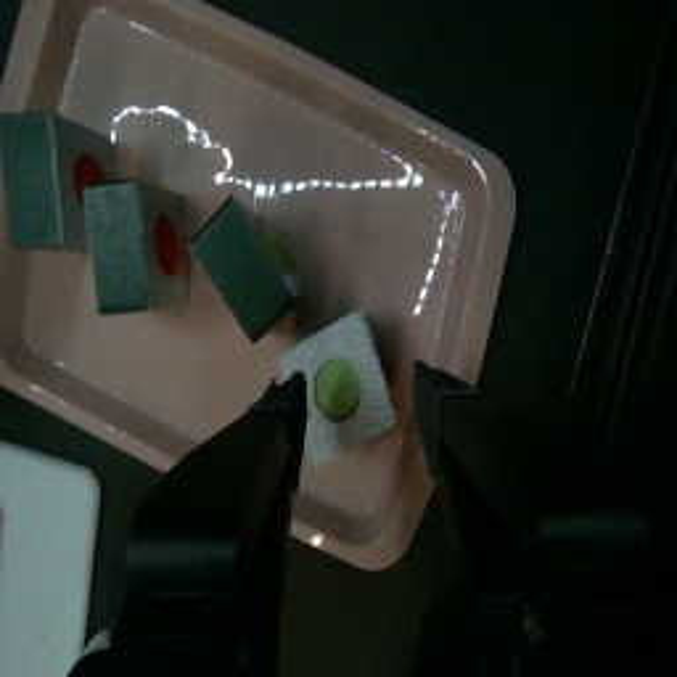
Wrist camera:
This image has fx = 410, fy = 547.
[request] From where this photo was taken, how far away is the pink tray at pixel x=400, y=199, in centimetres? Number only.
[reply] 18.2
[request] How much distance separates the camera from the spot at pixel x=234, y=35, in centimetres? Number only.
[reply] 17.5
[request] How far is the pink tray at pixel x=400, y=199 from the spot at pixel x=234, y=35, in centimetres? Number only.
[reply] 8.8
[request] Estimate depth: the spot at pixel x=305, y=226. Measure in centimetres. Number only.
[reply] 18.6
